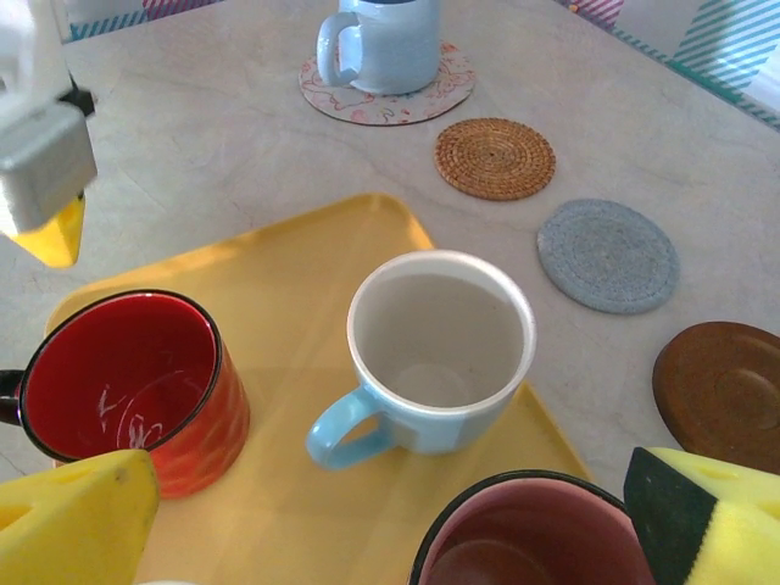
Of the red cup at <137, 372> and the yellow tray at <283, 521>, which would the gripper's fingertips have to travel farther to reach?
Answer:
the red cup
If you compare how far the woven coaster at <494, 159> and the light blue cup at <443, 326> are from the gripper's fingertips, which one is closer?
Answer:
the light blue cup
